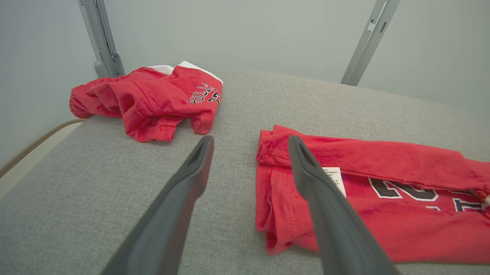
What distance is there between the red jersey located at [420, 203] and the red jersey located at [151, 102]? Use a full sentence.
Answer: The red jersey located at [420, 203] and the red jersey located at [151, 102] sit about 13.4 inches from each other.
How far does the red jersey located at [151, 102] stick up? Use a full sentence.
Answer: The red jersey located at [151, 102] stands 2.5 inches high.
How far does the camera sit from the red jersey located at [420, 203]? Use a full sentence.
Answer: The distance between the camera and the red jersey located at [420, 203] comes out to 8.1 inches.
